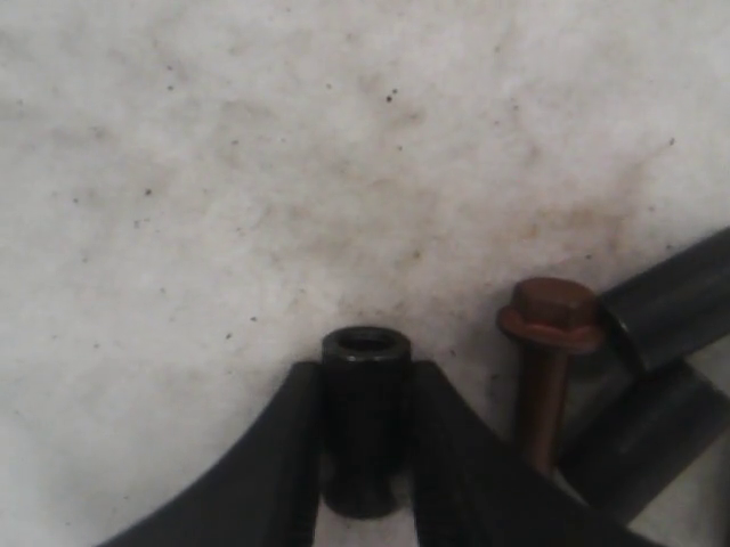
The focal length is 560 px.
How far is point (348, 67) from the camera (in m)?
0.107
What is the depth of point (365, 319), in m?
0.118
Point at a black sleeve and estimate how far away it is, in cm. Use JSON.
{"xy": [365, 423], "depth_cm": 10.5}
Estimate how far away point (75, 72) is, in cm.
10.6
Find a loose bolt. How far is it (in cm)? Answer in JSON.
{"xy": [550, 354], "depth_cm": 10.7}
